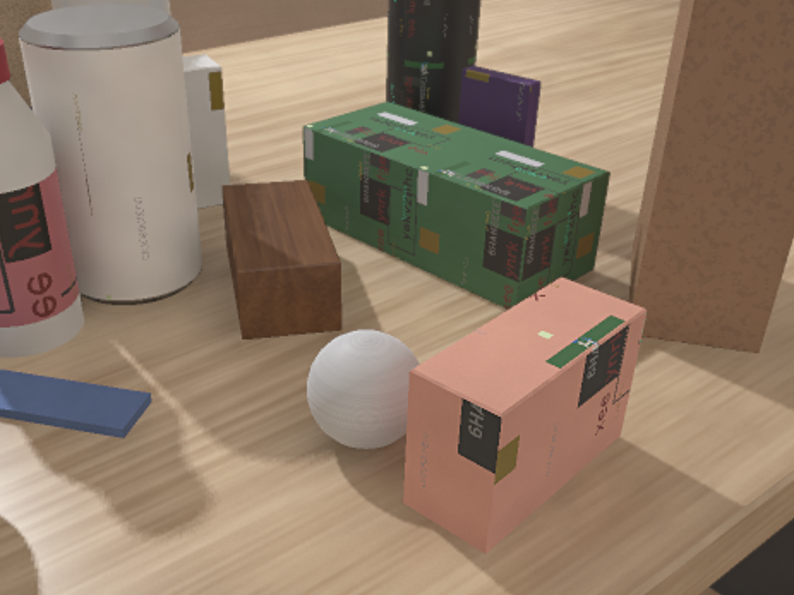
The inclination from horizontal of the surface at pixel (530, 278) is 90 deg.
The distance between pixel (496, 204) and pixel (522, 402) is 15.8 cm.
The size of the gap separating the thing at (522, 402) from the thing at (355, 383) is 1.3 cm.
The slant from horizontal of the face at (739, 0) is 90 deg.
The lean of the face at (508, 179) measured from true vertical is 90 deg.
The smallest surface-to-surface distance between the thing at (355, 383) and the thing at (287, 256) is 5.5 cm.
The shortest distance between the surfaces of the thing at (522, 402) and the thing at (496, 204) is 6.8 cm.
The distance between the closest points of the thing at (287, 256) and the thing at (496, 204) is 1.8 cm.
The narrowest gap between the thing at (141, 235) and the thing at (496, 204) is 7.5 cm.
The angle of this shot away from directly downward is 61 deg.
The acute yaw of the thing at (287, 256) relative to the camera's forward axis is 14 deg.
